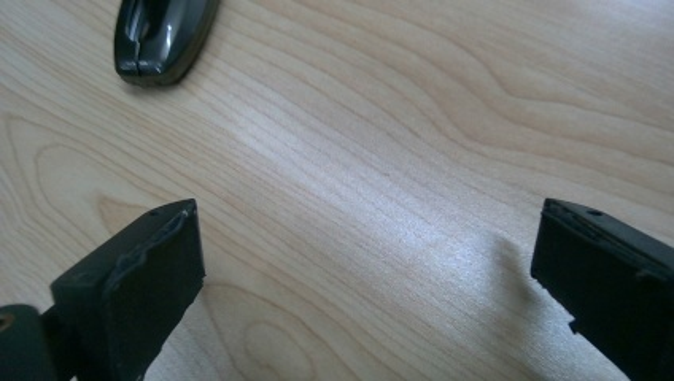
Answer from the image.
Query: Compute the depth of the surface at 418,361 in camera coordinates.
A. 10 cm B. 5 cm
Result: A
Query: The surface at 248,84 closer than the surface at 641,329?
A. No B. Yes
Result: A
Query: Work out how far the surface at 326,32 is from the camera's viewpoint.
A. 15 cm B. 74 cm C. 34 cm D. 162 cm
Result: A
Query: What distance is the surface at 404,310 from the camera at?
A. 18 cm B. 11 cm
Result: B
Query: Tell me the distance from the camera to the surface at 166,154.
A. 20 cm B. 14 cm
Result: B
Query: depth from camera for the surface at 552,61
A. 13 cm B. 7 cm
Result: A
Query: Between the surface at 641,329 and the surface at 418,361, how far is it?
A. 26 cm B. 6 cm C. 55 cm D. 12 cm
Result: B
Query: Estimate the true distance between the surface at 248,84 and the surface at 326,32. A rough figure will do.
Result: 4 cm.
